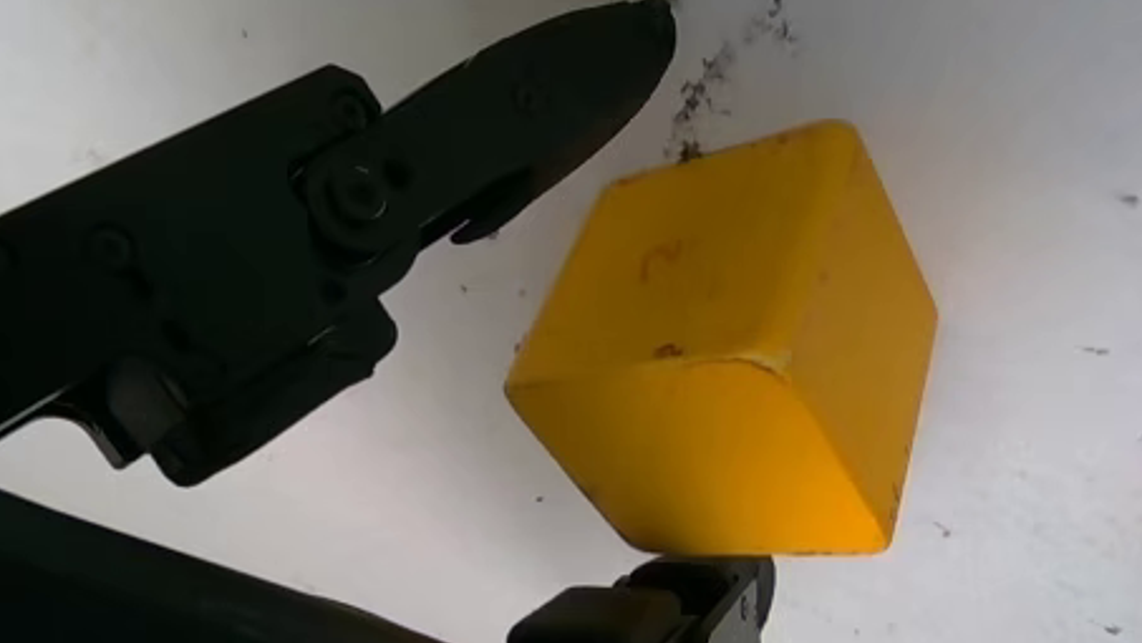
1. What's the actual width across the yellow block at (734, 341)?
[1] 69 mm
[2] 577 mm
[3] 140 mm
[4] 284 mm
[1] 69 mm
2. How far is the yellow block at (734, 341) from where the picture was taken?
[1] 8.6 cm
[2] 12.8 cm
[2] 12.8 cm
